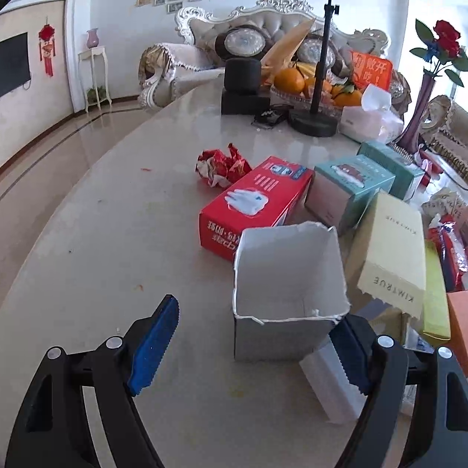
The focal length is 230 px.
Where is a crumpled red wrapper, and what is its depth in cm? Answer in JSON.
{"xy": [222, 166], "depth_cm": 19.9}
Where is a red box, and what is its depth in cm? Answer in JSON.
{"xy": [252, 207], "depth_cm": 15.1}
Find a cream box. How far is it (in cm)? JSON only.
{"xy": [394, 251], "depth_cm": 11.8}
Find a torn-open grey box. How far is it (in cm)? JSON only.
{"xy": [286, 289], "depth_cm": 13.0}
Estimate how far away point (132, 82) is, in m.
2.143
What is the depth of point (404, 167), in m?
0.208
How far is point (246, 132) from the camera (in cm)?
33.9
